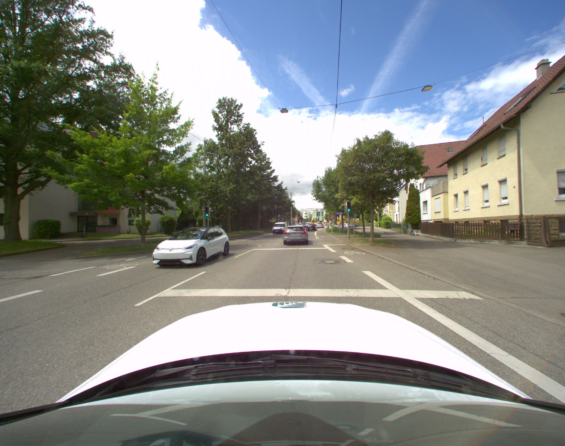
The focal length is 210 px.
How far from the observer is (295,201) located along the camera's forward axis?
50.6m

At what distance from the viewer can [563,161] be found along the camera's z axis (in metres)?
11.8

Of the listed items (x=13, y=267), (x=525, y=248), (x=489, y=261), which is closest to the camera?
(x=489, y=261)

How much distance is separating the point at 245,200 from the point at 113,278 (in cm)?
2579

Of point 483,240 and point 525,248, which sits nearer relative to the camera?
point 525,248

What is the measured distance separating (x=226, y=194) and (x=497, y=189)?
74.9 ft

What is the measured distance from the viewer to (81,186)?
35.6 ft

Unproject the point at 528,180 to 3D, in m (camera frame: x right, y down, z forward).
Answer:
(14.06, -2.35, 12.27)

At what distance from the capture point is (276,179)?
38.8 metres

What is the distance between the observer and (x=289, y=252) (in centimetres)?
1137

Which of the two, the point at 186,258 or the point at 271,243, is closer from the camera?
the point at 186,258

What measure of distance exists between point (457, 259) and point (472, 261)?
45cm

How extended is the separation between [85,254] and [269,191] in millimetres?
31163

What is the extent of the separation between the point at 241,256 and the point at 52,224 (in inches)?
992

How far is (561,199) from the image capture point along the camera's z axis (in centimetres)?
1181

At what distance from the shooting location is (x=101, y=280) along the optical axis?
253 inches

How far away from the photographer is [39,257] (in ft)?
37.5

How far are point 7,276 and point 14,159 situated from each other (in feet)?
47.7

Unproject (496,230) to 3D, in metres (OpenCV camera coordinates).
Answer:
(12.83, 0.53, 12.92)

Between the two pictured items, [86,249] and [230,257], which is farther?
[86,249]

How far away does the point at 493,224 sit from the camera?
42.8 ft

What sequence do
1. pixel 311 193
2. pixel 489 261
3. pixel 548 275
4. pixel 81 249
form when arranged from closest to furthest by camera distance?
pixel 548 275
pixel 489 261
pixel 81 249
pixel 311 193

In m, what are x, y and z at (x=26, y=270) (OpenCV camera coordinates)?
(-9.94, 1.83, 8.08)
